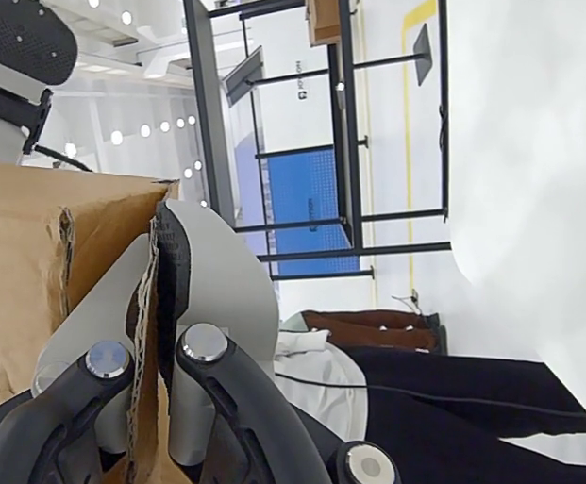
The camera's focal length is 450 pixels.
<question>Guess how far the spot at 260,413 is from the lens. [mm] Tell me briefly.</question>
<answer>Around 78 millimetres.</answer>
<question>From where this photo was taken, how far away is the spot at 467,7 (mm)? Tell me briefly.</question>
<answer>Estimated at 431 millimetres.</answer>
<question>How long would a straight line from the spot at 467,7 to the spot at 291,141 be (mm)? Tell me briefly.</question>
<answer>About 3899 millimetres apart.</answer>
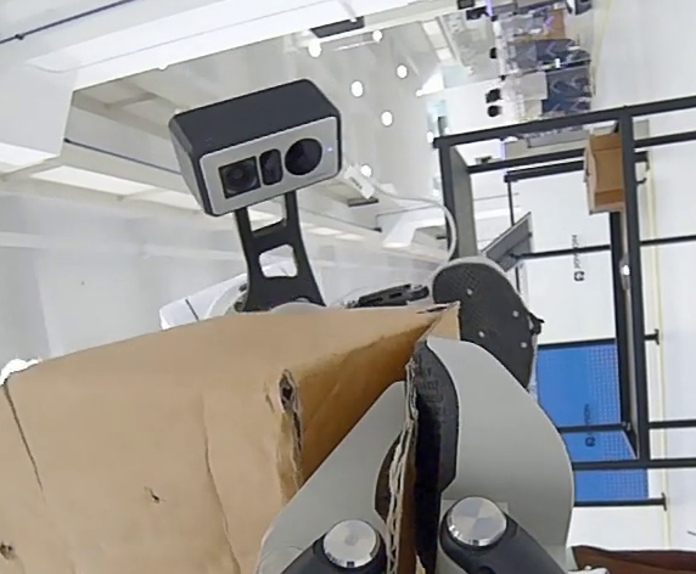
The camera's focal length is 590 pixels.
<question>Guess how far the spot at 473,412 is from the lens. [mm] Tell me briefly.</question>
<answer>Around 103 millimetres.</answer>
<question>From where this photo was taken, how far away is the spot at 275,173 (mm)? Tell me briefly.</question>
<answer>Estimated at 254 millimetres.</answer>
<question>How long would a straight line from the spot at 190,425 to the spot at 15,135 be (mm)? Tell me briefly.</question>
<answer>About 3626 millimetres apart.</answer>
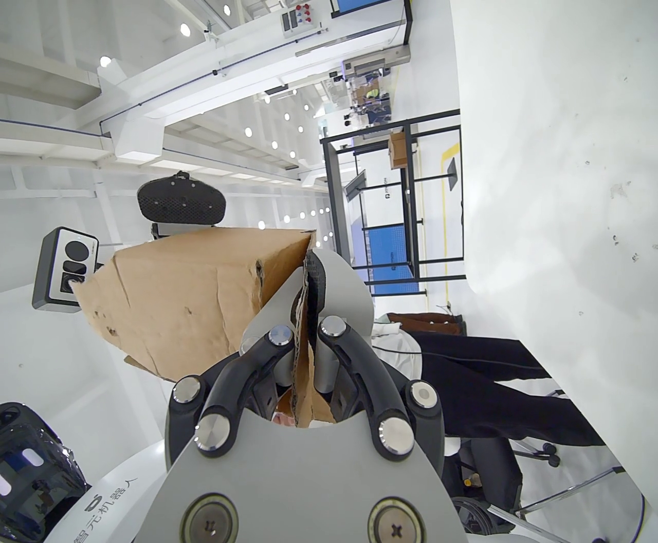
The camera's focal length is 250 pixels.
<question>Guess how far the spot at 138,393 is from the lens. [mm] Tell me briefly.</question>
<answer>Around 2741 millimetres.</answer>
<question>From where this photo was taken, how far away is the spot at 220,370 (mm)? Tell me briefly.</question>
<answer>Estimated at 82 millimetres.</answer>
<question>How long would a straight line from the spot at 220,370 to the spot at 138,393 be (mm)? Tell me briefly.</question>
<answer>About 3680 millimetres apart.</answer>
